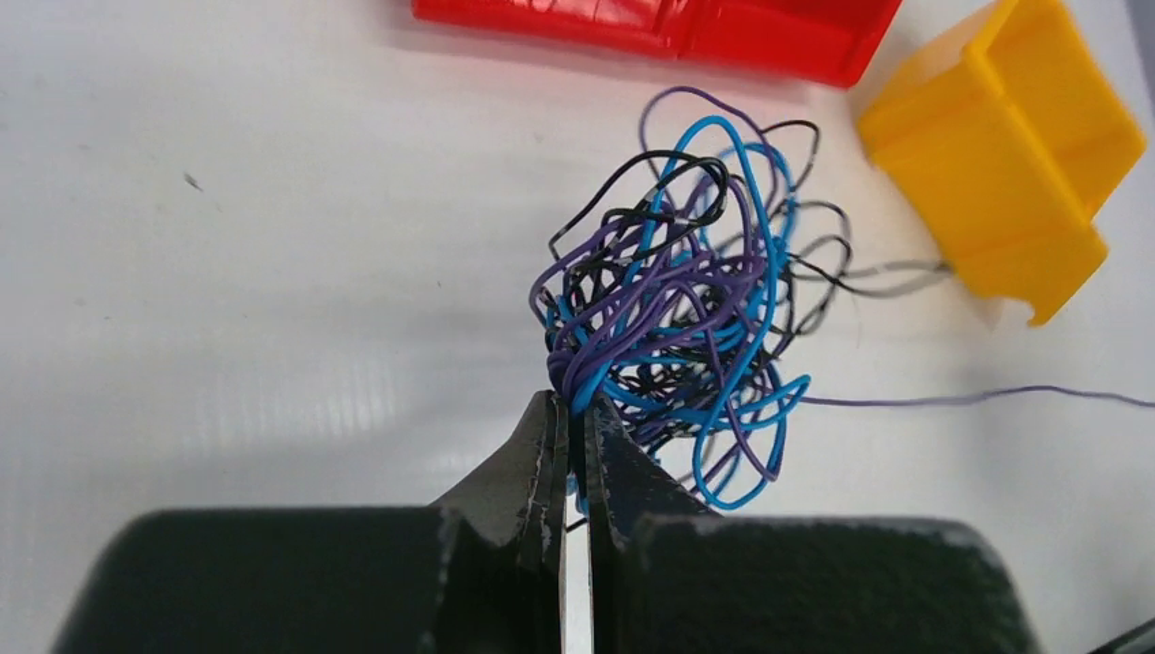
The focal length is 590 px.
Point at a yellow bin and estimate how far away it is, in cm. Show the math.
Position in the image: (1000, 132)
Edge pixels: (935, 39), (1101, 262)
Apparent span = √((1101 − 935)² + (262 − 39)²) = 278 px
Physical span ≈ 15.4 cm
Distance from the camera = focal length × physical span / apparent span = 590 × 15.4 / 278 = 32.7 cm
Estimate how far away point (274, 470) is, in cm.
19.2
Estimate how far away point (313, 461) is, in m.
0.197
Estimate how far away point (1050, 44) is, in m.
0.357
